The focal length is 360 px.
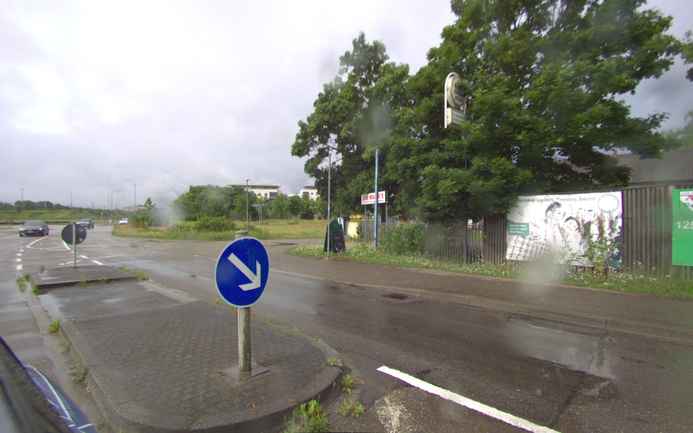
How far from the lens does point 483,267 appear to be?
905 centimetres

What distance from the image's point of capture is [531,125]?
8.88m

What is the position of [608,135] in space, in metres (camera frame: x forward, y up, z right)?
(8.84, 1.90, 6.56)

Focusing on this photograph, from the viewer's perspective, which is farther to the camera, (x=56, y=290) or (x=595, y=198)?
(x=595, y=198)

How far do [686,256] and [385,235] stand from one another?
10.2 meters

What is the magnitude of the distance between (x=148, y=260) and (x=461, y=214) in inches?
461

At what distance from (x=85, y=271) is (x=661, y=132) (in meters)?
16.4

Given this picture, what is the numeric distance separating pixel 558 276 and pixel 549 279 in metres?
0.23

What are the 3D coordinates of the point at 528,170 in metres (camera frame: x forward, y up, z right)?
(9.23, 1.12, 4.82)

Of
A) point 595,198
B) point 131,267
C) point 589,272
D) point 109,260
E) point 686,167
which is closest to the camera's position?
point 589,272

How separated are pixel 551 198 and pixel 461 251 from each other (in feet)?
10.0

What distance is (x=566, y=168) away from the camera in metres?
10.4

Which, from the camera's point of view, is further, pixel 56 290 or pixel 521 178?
pixel 521 178

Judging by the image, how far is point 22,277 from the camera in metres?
9.44

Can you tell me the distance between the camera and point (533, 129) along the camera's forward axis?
9.06 meters

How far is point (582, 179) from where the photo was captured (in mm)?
10194

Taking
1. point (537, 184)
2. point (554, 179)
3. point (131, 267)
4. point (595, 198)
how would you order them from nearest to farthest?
point (595, 198) → point (537, 184) → point (554, 179) → point (131, 267)

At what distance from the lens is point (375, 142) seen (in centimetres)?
1526

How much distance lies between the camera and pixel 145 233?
40429mm

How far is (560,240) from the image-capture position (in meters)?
8.77

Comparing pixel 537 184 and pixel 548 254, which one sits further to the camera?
pixel 537 184

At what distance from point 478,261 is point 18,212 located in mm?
75412

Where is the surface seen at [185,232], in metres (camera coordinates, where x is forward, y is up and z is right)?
(33.96, -1.57, -14.69)
